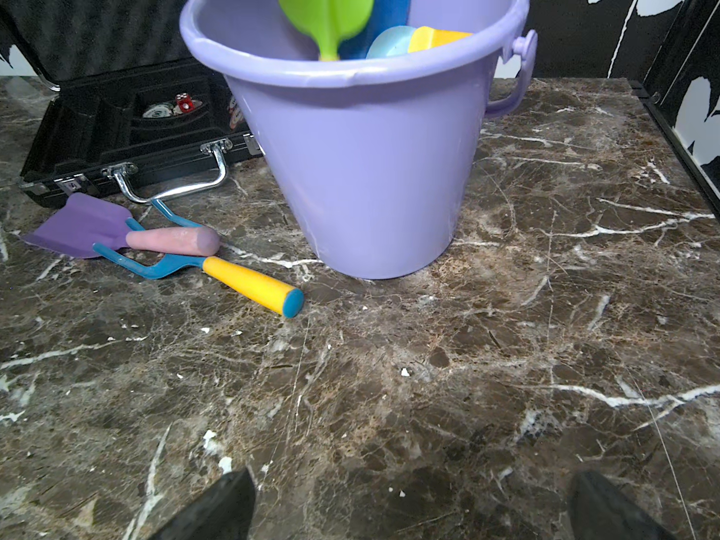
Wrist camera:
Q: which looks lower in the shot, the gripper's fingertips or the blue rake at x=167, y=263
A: The gripper's fingertips
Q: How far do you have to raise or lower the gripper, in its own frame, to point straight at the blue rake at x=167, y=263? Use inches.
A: 0.9 in down
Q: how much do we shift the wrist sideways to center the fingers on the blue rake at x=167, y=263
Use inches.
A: 9.2 in to the left
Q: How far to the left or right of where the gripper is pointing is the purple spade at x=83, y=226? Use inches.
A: 13.5 in to the left
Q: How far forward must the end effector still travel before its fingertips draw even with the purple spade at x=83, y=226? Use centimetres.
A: 27.2 cm
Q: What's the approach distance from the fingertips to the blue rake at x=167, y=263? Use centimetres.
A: 23.0 cm
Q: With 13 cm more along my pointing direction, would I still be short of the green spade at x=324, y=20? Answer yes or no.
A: Yes
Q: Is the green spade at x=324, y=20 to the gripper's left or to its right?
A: Left
